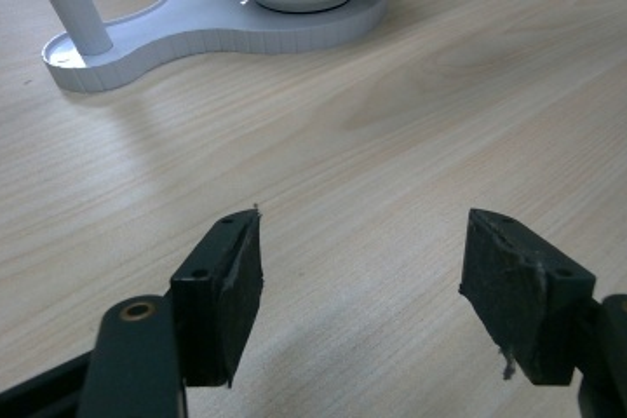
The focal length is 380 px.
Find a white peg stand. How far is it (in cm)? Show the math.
Pixel: (182, 28)
Opposite edges: (46, 46), (335, 46)
Size in the image = 335 - 46 = 289 px
True size ≈ 17.8 cm
Distance = focal length × true size / size in the image = 380 × 17.8 / 289 = 23.4 cm
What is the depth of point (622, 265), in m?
0.148
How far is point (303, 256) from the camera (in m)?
0.150
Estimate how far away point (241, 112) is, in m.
0.209
